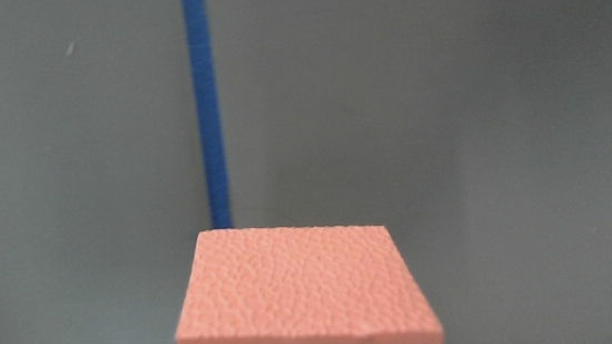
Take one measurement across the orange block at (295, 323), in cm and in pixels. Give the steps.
Real size: about 6.0 cm
Endpoints: (179, 323), (438, 323)
Apparent size = 438 - 179 = 259 px
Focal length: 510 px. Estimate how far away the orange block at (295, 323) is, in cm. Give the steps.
Depth = focal length * real size / apparent size = 510 * 6.0 / 259 = 11.8 cm
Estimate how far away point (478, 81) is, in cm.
21.1
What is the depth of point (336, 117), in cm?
21.4
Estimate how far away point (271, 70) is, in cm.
21.3
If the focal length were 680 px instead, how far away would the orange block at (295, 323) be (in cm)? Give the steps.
Depth = focal length * real size / apparent size = 680 * 6.0 / 259 = 15.8 cm
